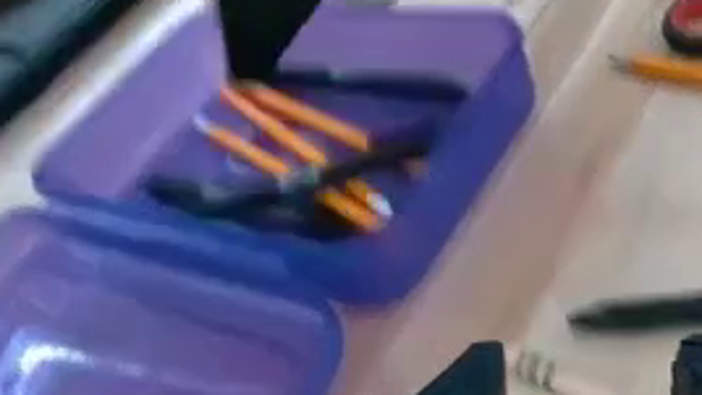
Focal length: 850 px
The spot at (684,145) further away than the spot at (611,325)? Format: JSON
=> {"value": true}
How far from the camera would you say the spot at (124,244) is? (Unit: cm) No need to be exact. Format: JSON
=> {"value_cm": 37}
How far is the spot at (601,30) from where the picture was taken? (Unit: cm) No need to be exact. Format: JSON
=> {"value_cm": 38}
What's the range from the camera to the spot at (43,77)? (Unit: cm) No need to be exact. Format: JSON
=> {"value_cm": 59}
Of the spot at (265,325) and the spot at (210,150), which is a longer way from the camera? Format: JSON
=> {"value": "spot at (210,150)"}
